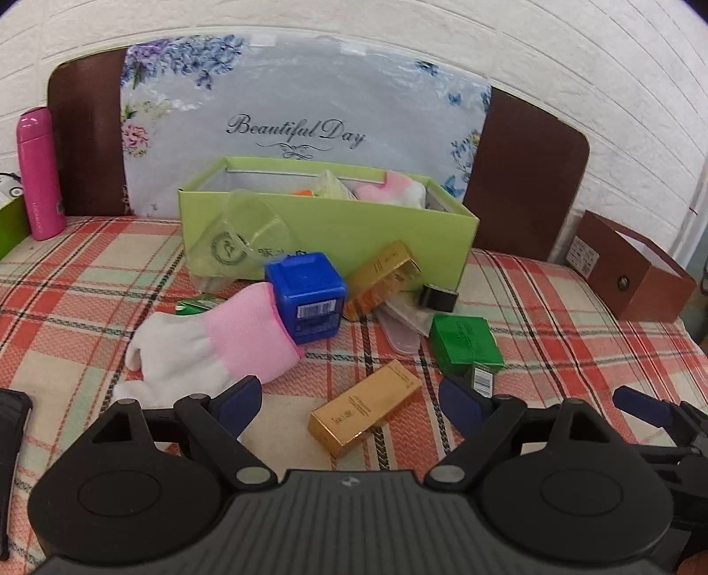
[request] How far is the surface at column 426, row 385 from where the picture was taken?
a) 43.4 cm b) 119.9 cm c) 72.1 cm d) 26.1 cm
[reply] d
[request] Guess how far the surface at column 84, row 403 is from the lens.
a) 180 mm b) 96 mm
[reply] a
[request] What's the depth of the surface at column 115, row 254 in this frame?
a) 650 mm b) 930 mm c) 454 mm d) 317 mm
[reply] d
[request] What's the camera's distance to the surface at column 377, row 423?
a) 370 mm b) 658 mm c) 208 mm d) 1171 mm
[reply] c
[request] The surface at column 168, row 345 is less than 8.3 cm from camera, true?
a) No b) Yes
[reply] a
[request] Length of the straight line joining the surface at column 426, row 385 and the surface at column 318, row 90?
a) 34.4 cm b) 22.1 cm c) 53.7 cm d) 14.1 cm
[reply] a
